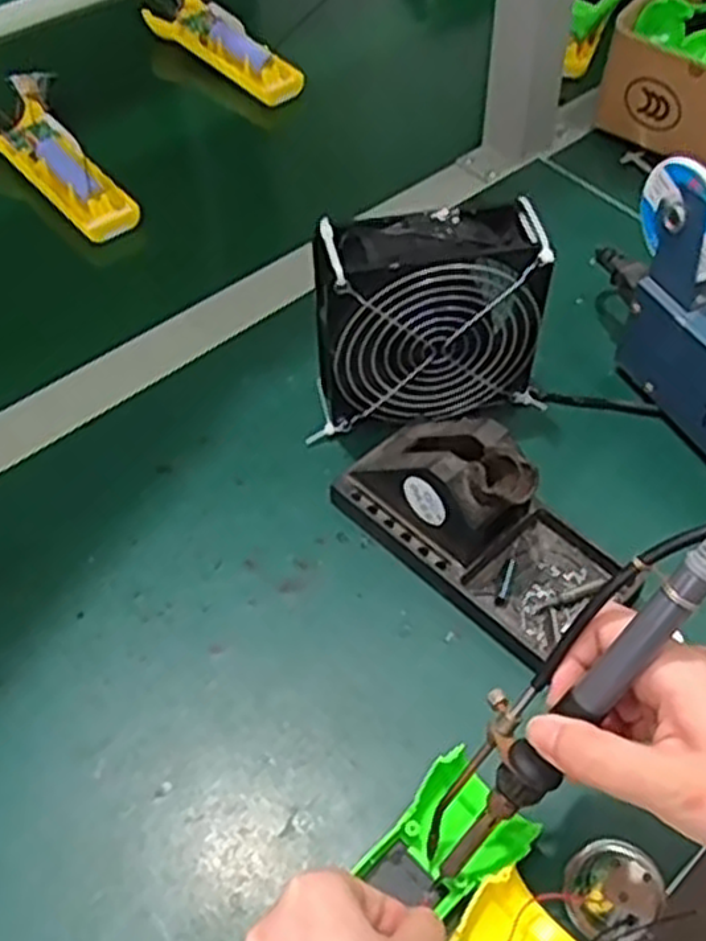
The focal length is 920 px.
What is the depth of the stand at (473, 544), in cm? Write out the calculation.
Edges: (381, 442), (581, 609)
True size: about 13.2 cm
Size in the image = sqrt((581 - 381)^2 + (609 - 442)^2) = 261 px
Distance from the camera = focal length * true size / size in the image = 920 * 13.2 / 261 = 46.5 cm
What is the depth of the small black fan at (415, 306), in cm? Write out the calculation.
Edges: (525, 197), (308, 444)
True size: about 18.0 cm
Size in the image = sqrt((525 - 308)^2 + (444 - 197)^2) = 329 px
Distance from the camera = focal length * true size / size in the image = 920 * 18.0 / 329 = 50.3 cm
